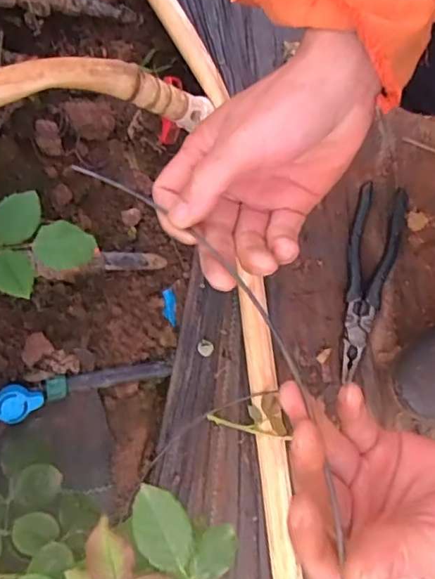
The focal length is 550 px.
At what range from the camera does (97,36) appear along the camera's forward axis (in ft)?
1.979

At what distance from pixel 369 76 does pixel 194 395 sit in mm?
417

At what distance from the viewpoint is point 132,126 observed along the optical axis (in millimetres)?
590

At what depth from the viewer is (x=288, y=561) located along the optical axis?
0.613m

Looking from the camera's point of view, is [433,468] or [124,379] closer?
[433,468]

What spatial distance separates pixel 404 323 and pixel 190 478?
0.962 feet

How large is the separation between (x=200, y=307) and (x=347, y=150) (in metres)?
0.340

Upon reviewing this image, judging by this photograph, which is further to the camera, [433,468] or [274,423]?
[274,423]

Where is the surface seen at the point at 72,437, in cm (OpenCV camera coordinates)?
(-14.6, 14.6, 57.1)

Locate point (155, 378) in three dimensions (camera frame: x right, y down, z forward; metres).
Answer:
(-0.066, 0.091, 0.592)

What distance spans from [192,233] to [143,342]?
0.317m

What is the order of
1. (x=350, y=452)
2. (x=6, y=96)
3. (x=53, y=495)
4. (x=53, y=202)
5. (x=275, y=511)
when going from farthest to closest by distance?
(x=275, y=511), (x=53, y=202), (x=53, y=495), (x=6, y=96), (x=350, y=452)

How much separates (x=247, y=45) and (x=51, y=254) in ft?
1.277

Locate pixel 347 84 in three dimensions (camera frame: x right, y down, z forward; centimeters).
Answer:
(6.5, -10.2, 26.3)

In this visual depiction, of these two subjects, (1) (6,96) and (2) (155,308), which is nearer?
(1) (6,96)

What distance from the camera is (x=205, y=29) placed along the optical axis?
60.8 centimetres

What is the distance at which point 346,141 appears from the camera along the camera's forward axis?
285 mm

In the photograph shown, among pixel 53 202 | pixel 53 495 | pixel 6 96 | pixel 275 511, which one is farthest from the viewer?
pixel 275 511

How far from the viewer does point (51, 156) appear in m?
0.559

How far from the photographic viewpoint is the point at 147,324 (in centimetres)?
58.8

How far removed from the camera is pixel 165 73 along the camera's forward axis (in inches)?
22.82

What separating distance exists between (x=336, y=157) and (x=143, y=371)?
359mm

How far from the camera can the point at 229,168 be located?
26.5 cm
